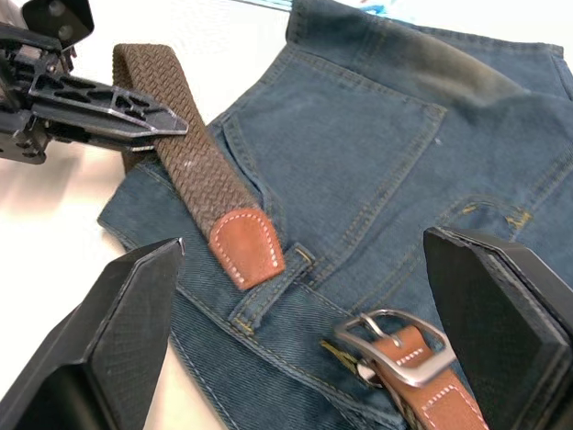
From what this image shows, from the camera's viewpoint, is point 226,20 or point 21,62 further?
point 226,20

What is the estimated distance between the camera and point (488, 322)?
0.07 metres

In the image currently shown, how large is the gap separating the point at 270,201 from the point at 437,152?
111 millimetres

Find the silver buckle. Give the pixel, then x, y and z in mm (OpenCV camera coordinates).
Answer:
[353, 321], at (29, 45, 153)

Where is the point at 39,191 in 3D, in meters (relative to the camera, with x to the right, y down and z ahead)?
(-0.146, -0.014, 0.211)

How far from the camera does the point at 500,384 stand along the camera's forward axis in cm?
6.6

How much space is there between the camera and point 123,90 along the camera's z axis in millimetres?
183

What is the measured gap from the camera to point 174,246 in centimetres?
9.8

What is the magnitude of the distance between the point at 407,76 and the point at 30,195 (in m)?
0.26

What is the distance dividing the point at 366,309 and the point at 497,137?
14.9 centimetres

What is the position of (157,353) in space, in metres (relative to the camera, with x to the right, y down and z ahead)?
(-0.030, 0.032, 0.083)

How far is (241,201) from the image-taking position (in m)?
0.18

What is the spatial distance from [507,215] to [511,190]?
1.8 centimetres

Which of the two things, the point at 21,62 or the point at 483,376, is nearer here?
the point at 483,376

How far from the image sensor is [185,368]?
0.16 meters

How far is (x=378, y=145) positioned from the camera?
0.738 ft

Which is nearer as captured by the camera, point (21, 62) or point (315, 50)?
point (21, 62)

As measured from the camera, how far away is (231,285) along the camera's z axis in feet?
0.54
